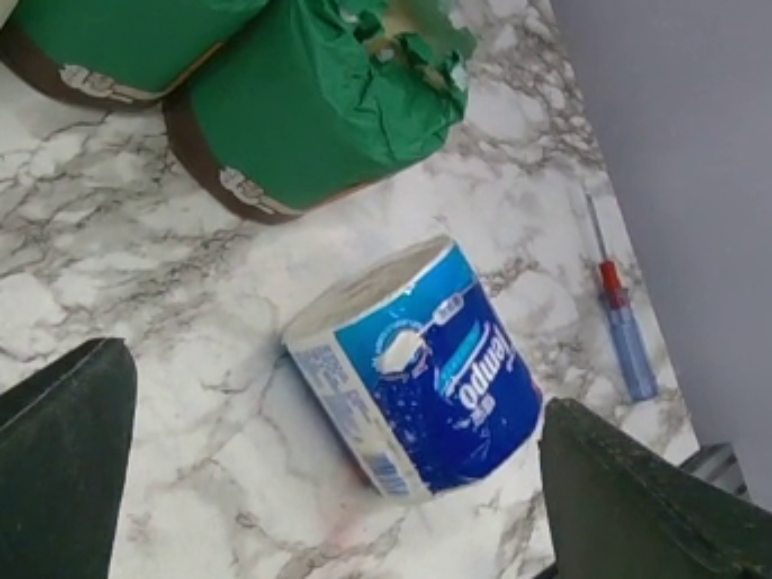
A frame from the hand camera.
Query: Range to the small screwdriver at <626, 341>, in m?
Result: 0.74 m
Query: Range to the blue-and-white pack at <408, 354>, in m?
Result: 0.44 m
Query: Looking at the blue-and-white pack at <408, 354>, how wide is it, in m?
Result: 0.10 m
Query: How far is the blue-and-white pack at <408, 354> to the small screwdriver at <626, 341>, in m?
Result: 0.36 m
